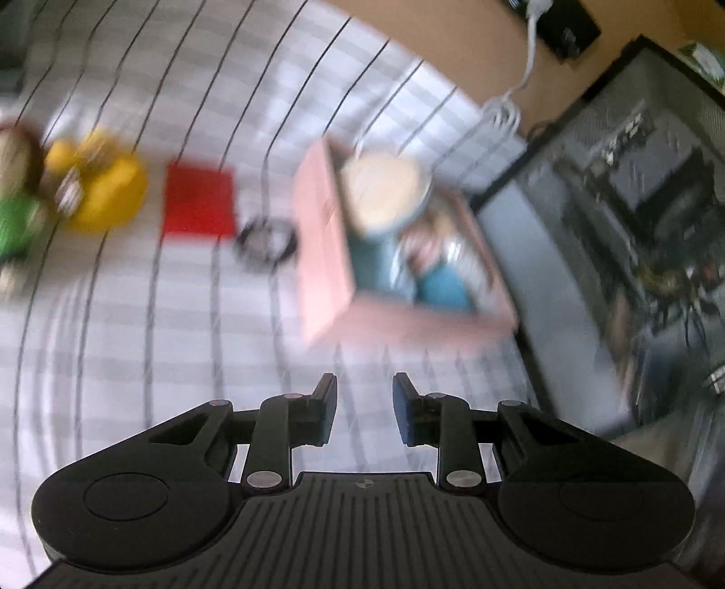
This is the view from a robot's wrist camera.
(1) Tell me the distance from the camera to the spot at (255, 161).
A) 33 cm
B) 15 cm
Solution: A
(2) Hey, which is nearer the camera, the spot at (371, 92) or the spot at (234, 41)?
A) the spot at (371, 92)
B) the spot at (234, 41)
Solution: B
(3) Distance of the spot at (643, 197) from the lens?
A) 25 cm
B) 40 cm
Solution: A
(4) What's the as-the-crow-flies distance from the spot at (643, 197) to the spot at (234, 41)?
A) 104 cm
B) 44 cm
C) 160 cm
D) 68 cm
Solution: B
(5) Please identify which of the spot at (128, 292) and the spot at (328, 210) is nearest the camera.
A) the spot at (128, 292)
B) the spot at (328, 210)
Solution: A
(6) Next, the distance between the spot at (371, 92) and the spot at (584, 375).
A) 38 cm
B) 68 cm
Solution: A
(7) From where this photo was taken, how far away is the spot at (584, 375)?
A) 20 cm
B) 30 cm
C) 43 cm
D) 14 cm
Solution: B
